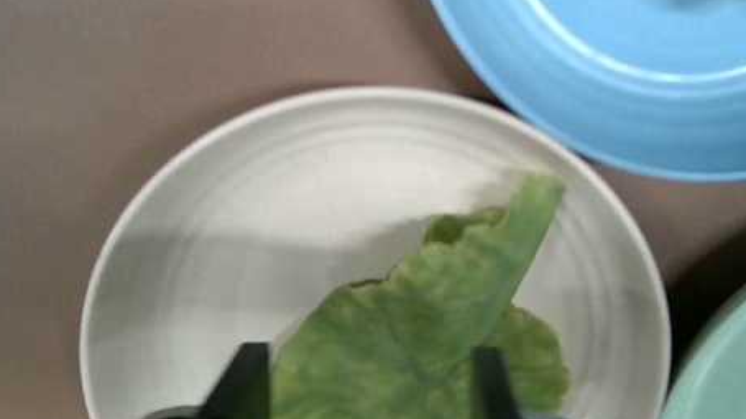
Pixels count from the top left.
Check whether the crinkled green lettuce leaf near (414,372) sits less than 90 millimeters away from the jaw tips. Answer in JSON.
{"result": true}

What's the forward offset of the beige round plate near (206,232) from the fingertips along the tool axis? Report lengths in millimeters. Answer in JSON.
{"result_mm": 50}

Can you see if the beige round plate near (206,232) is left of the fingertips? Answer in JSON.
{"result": true}

